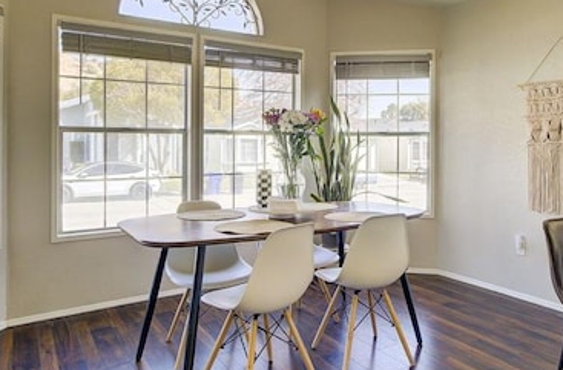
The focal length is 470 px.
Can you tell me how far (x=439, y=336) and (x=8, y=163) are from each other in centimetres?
296

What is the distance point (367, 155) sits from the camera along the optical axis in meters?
4.34

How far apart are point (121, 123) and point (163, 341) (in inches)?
62.6

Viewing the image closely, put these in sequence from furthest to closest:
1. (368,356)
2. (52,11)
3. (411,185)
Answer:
(411,185)
(52,11)
(368,356)

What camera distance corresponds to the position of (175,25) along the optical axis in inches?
144

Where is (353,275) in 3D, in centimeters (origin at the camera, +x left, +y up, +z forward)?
(-39, -47, 245)

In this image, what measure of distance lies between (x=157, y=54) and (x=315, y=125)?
1503 millimetres

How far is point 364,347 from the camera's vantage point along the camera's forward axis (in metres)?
2.84

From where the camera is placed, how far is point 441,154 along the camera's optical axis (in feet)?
13.7

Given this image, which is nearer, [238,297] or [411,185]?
[238,297]

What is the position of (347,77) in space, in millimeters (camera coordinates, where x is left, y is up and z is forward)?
(-633, 1018, 4293)

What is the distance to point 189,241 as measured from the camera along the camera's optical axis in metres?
2.07

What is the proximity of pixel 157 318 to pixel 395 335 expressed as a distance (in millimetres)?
1618

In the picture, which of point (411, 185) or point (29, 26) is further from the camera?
point (411, 185)

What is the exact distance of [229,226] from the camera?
2.44 m

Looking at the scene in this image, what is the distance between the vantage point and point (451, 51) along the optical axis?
13.1ft

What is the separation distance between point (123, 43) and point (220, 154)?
3.70 ft

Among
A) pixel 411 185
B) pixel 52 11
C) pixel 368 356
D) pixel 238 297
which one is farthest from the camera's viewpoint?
pixel 411 185

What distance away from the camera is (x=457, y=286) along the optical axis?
390 centimetres

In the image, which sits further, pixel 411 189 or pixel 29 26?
pixel 411 189

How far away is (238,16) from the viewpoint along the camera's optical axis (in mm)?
3926

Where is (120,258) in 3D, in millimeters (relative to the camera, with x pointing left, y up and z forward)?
(1167, -529, 3614)

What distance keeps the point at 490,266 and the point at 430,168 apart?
995 millimetres
